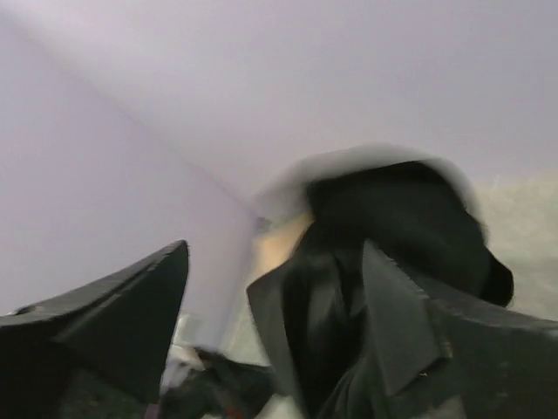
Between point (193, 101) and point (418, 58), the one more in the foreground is point (418, 58).
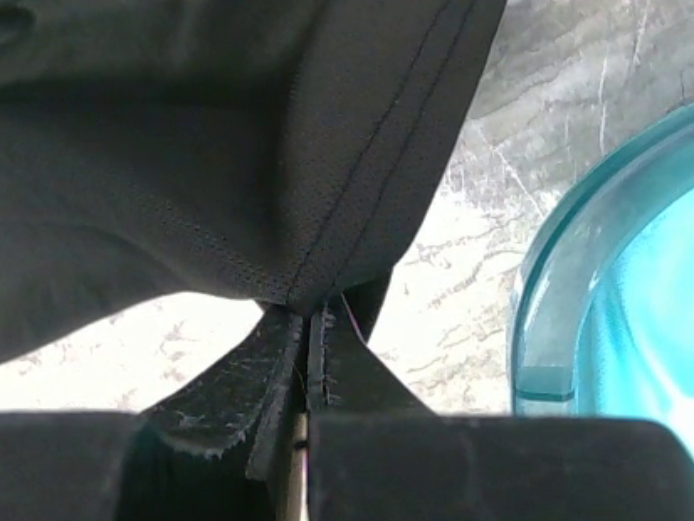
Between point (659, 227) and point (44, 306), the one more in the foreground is point (659, 227).
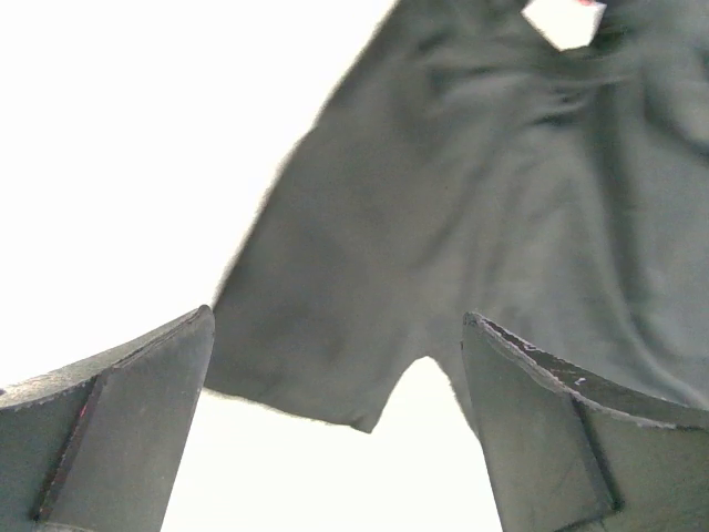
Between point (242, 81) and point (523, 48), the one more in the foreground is point (242, 81).
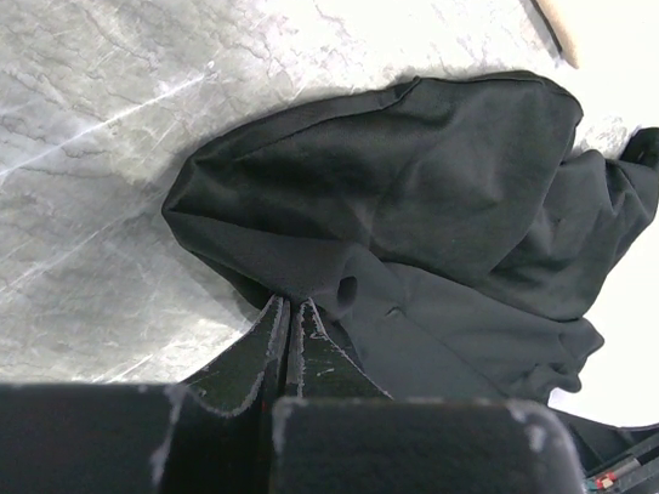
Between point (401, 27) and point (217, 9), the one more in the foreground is point (217, 9).
